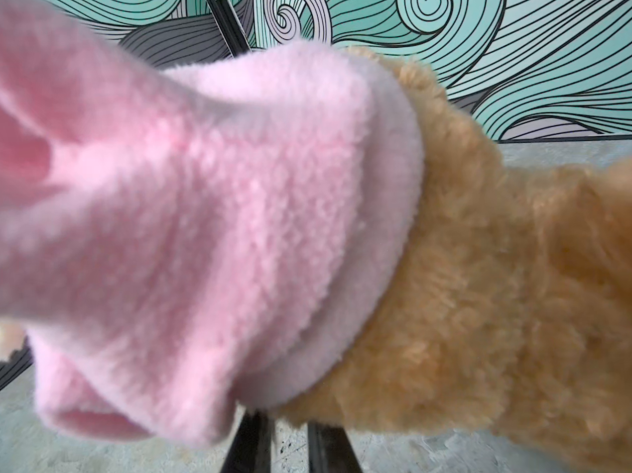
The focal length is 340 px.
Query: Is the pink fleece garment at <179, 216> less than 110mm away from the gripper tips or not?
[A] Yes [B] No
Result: A
